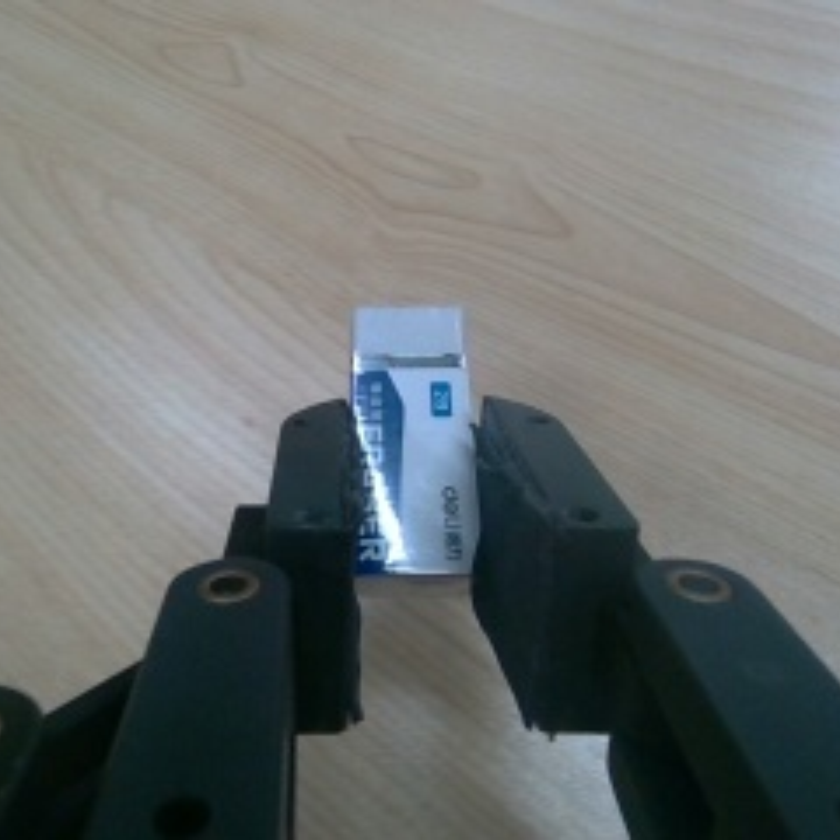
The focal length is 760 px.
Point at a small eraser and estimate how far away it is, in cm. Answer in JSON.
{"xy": [411, 411], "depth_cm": 9.6}
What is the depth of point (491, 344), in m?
0.160
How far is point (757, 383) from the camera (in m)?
0.150
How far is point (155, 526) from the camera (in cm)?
14.7
